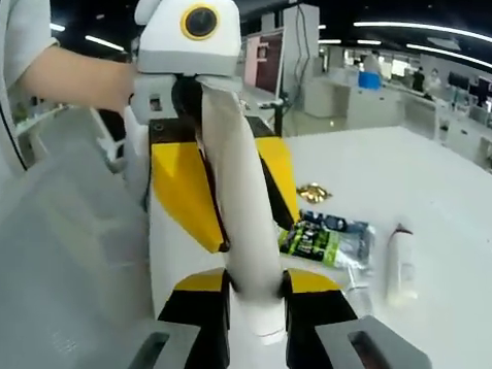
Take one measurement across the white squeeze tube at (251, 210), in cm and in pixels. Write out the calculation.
Physical span ≈ 1.9 cm
Opposite edges: (221, 217), (270, 207)
Span in the image = √((270 − 221)² + (217 − 207)²) = 50 px
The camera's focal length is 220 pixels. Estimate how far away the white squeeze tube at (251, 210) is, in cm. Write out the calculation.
Depth = focal length × physical span / span in the image = 220 × 1.9 / 50 = 8.4 cm
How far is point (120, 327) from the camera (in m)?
0.184
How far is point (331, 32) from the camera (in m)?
4.292
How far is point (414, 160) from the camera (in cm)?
61.6
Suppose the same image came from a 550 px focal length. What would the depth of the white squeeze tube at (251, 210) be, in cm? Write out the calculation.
Depth = focal length × physical span / span in the image = 550 × 1.9 / 50 = 20.9 cm
